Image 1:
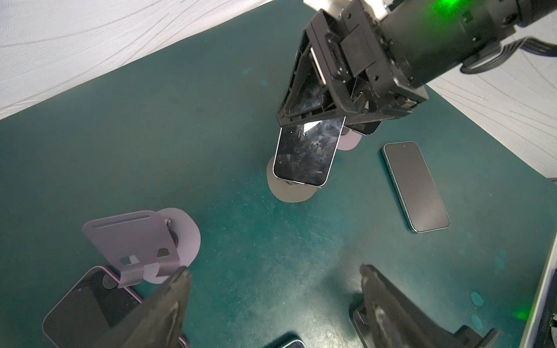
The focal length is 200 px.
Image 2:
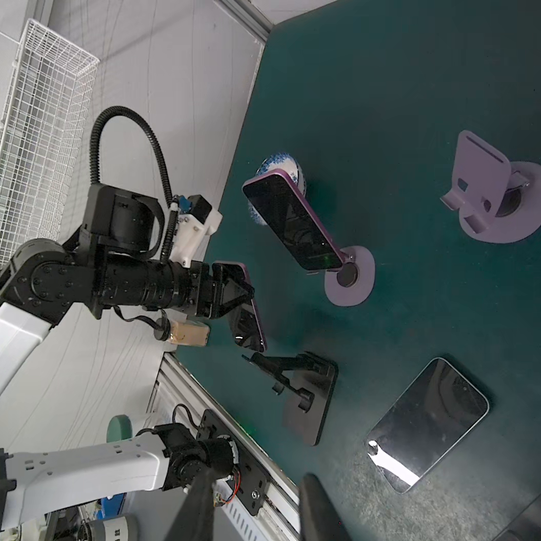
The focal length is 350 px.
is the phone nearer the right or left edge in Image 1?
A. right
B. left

A. right

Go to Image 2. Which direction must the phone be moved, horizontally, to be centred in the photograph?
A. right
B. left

B. left

